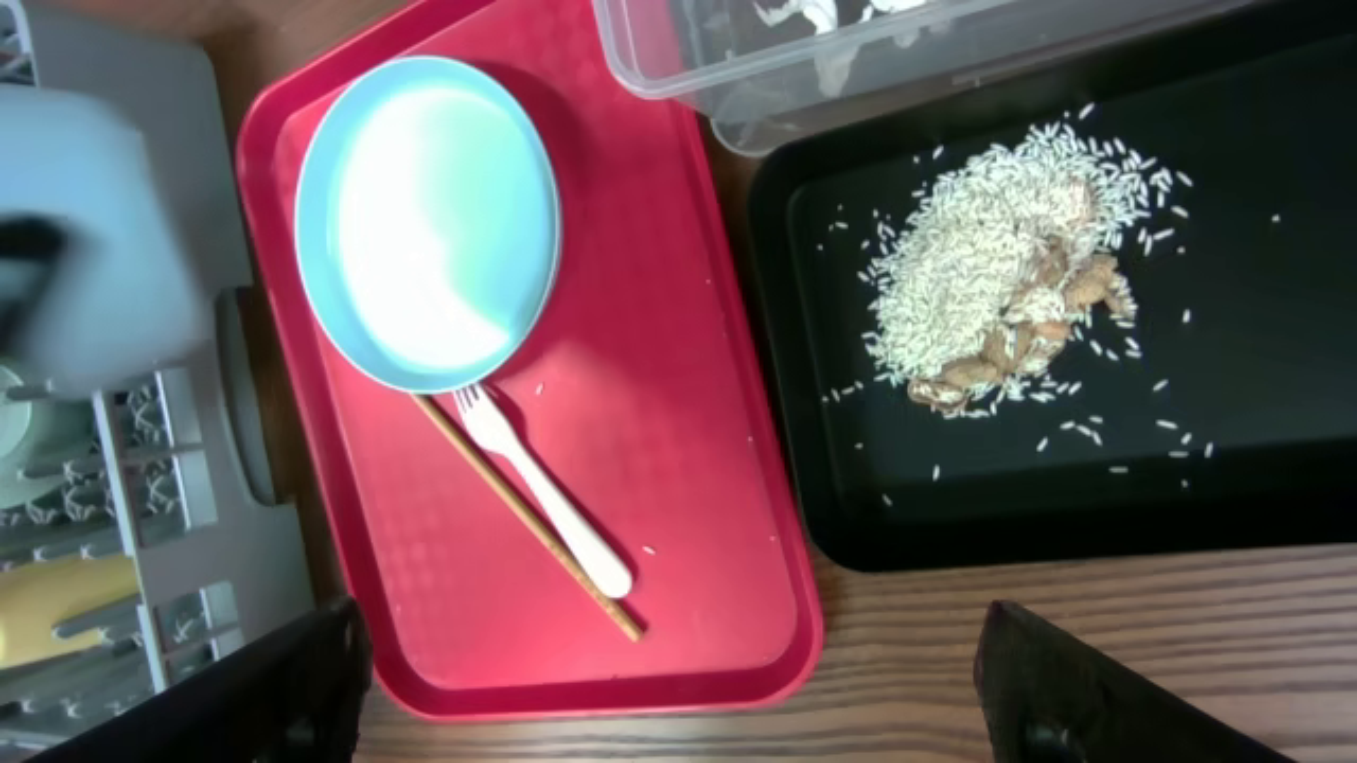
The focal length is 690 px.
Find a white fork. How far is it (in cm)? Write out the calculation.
Location: (488, 424)
Endpoints: (459, 390), (624, 597)
Apparent span = sqrt((624 - 459)^2 + (597 - 390)^2) = 265 px
Physical span ≈ 15.1 cm
Depth = focal length * physical span / apparent span = 690 * 15.1 / 265 = 39.3 cm
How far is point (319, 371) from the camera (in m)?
0.445
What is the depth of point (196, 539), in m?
0.413
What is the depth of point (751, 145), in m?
0.326
